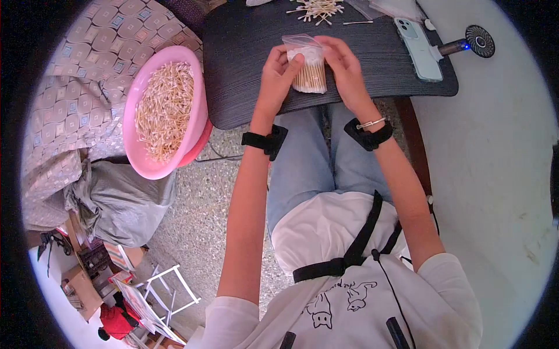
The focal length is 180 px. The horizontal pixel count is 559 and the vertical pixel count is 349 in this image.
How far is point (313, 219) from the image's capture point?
37.7 centimetres

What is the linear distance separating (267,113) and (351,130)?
16.6 cm

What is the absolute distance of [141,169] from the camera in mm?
357

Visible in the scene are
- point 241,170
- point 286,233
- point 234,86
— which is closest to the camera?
point 241,170

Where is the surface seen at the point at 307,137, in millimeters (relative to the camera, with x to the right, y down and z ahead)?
(35, -114, 419)

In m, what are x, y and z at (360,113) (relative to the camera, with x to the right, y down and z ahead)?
(0.109, -0.115, 0.256)

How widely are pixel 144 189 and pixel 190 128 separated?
80.8 centimetres

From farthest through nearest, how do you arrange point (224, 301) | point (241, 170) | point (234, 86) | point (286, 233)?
point (286, 233)
point (234, 86)
point (241, 170)
point (224, 301)

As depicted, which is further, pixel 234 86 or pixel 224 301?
pixel 234 86

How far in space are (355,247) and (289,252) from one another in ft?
0.494

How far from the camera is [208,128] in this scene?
40.6 centimetres

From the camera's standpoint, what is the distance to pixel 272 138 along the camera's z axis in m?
0.308

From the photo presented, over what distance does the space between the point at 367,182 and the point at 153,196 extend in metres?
1.038

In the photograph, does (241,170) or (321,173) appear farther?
(321,173)

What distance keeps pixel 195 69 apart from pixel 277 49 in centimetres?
18.0

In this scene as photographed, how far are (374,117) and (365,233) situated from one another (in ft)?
0.701

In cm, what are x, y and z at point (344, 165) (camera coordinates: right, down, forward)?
(12.6, -4.7, 42.3)

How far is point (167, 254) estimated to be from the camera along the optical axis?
113.0 centimetres

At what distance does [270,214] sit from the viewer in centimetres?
45.9

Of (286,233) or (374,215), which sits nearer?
(374,215)

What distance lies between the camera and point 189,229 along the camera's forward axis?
1.018m

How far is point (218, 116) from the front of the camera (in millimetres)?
331

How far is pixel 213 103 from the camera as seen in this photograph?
0.326 meters
